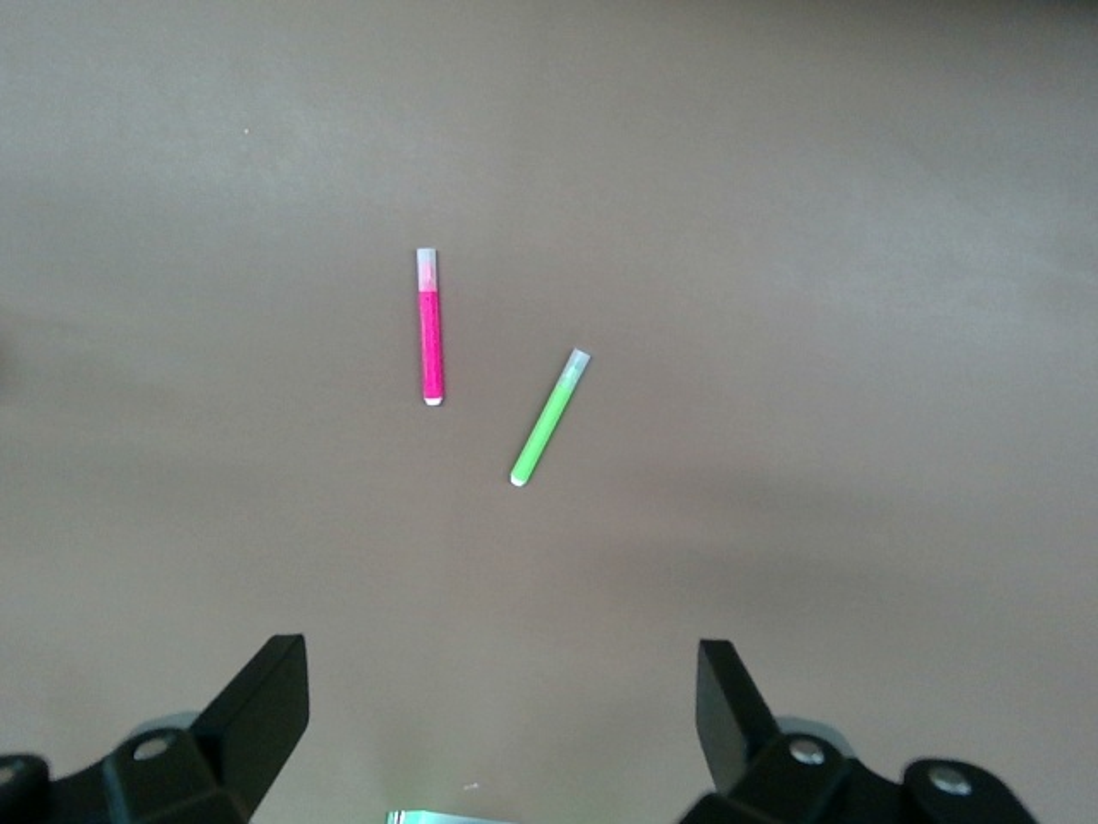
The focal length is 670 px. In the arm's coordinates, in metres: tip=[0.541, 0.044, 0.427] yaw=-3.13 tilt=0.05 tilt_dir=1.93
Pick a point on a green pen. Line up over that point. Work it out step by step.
Green pen: at (549, 421)
Going straight down, the gripper lands at: (527, 401)
Error right in the picture ≈ 0.020 m
Error up in the picture ≈ -0.017 m
Picture right, in the arm's axes = (cos(yaw), sin(yaw)) = (cos(-3.13), sin(-3.13)) = (-1.000, -0.012)
Picture up, in the arm's axes = (-sin(yaw), cos(yaw)) = (0.012, -1.000)
Move = error right · picture right + error up · picture up = 0.020 · (-1.000, -0.012) + (-0.017) · (0.012, -1.000) = (-0.020, 0.017) m
New position = tip + move = (0.541, 0.044) + (-0.020, 0.017) = (0.521, 0.061) m
Length of the move = √((-0.020)² + 0.017²) = 0.026 m
Lined up already (within 0.02 m)? 0.026 ≥ 0.02, so no
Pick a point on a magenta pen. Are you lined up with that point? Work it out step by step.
Magenta pen: at (431, 335)
Going straight down, the gripper lands at: (527, 401)
Error right in the picture ≈ -0.080 m
Error up in the picture ≈ 0.060 m
Picture right, in the arm's axes = (cos(yaw), sin(yaw)) = (cos(-3.13), sin(-3.13)) = (-1.000, -0.012)
Picture up, in the arm's axes = (-sin(yaw), cos(yaw)) = (0.012, -1.000)
Move = error right · picture right + error up · picture up = -0.080 · (-1.000, -0.012) + 0.060 · (0.012, -1.000) = (0.081, -0.059) m
New position = tip + move = (0.541, 0.044) + (0.081, -0.059) = (0.622, -0.015) m
Length of the move = √(0.081² + (-0.059)²) = 0.100 m
Lined up (within 0.02 m)? 0.100 ≥ 0.02, so no
